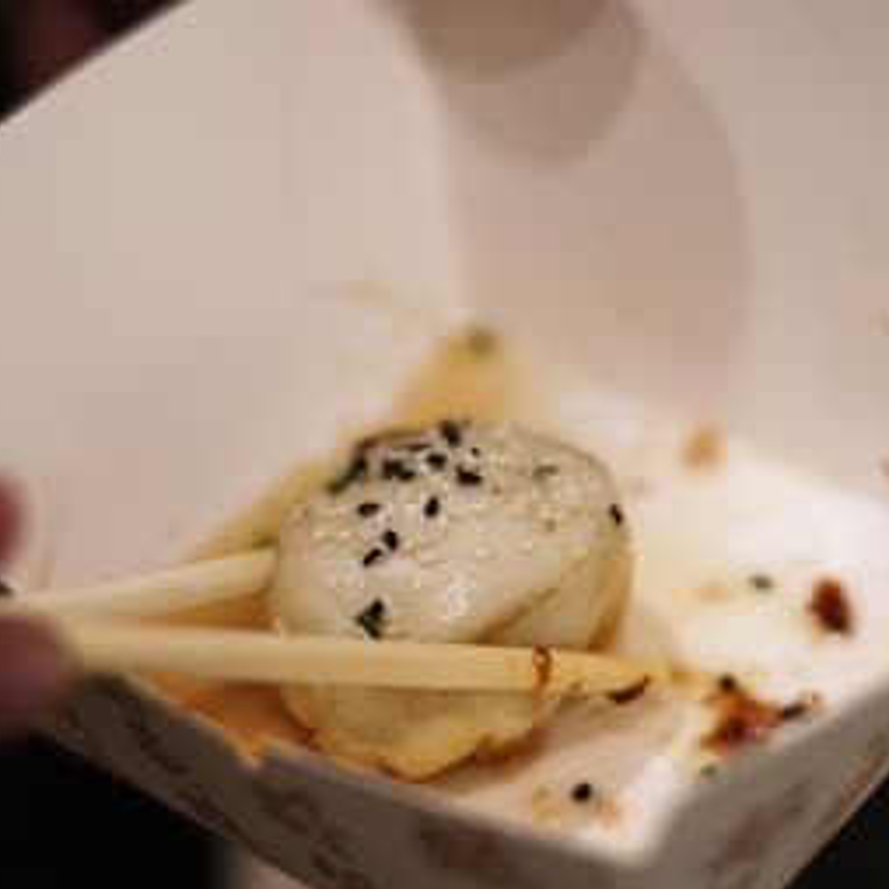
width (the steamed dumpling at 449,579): 1.7 in.
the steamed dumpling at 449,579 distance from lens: 14.4 in.
